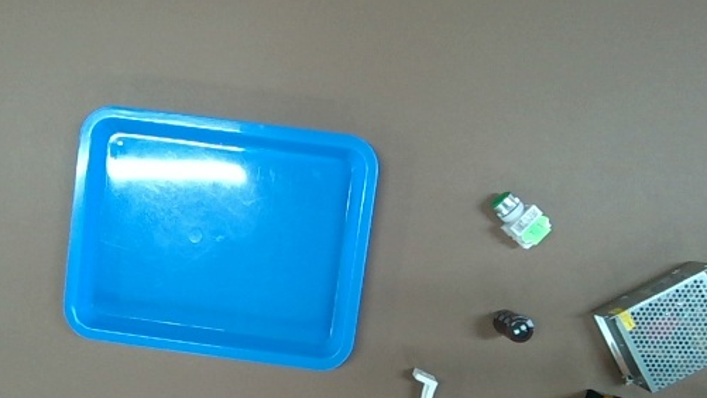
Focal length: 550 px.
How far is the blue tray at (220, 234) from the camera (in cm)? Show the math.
Real span ≈ 33.3 cm
Edges: (72, 218), (366, 256)
Apparent span = √((366 - 72)² + (256 - 218)²) = 296 px
Distance from the camera = focal length × real span / apparent span = 550 × 33.3 / 296 = 61.9 cm
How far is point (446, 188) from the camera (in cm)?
62.5
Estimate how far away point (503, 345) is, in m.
0.639
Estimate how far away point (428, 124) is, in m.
0.620
